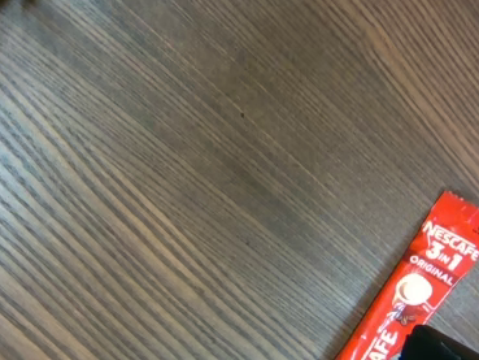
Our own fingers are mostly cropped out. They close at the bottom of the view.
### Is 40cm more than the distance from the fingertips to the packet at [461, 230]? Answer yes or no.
yes

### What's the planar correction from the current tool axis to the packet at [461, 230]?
right: 13.7cm, down: 3.7cm

